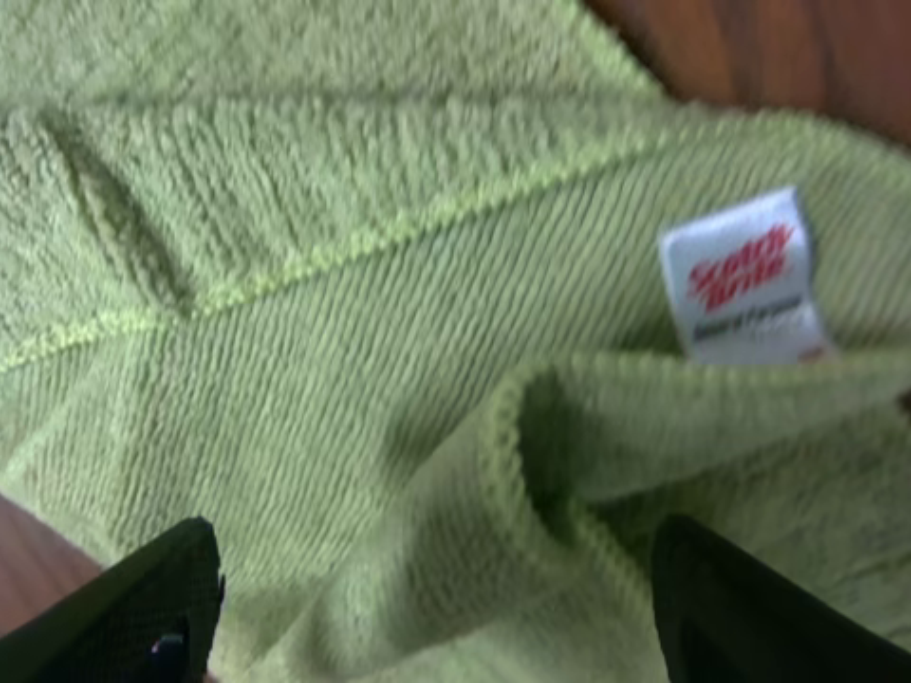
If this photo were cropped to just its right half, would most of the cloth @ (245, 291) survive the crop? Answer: No.
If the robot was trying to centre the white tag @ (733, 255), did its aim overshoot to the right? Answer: No.
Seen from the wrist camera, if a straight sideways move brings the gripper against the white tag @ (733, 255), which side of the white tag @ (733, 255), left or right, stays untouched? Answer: Right.
